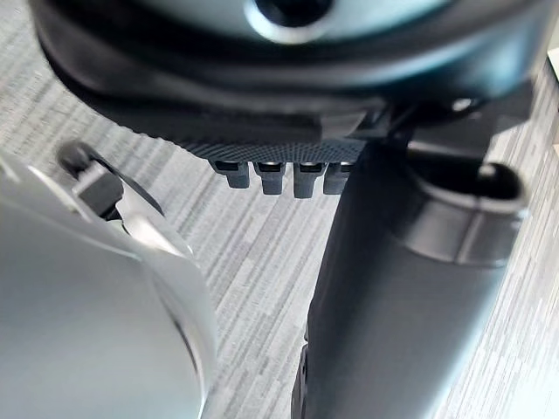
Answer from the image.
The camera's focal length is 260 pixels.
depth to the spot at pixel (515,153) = 49 inches
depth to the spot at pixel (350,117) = 2 inches
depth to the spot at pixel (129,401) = 6 inches
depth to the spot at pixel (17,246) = 5 inches
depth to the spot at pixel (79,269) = 6 inches
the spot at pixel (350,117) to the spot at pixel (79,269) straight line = 7 inches
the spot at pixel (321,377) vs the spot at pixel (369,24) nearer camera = The spot at pixel (369,24)
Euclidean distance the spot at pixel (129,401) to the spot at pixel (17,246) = 4 inches
